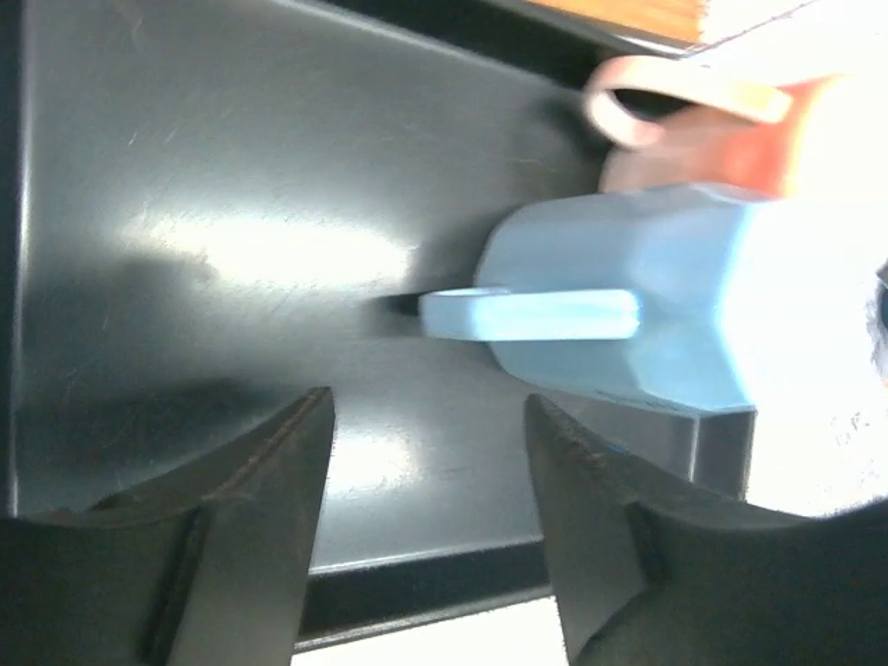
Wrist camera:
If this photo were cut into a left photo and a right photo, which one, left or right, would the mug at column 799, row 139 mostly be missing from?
left
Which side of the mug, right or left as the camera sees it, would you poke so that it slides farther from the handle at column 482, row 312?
left
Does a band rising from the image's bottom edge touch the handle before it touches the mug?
yes
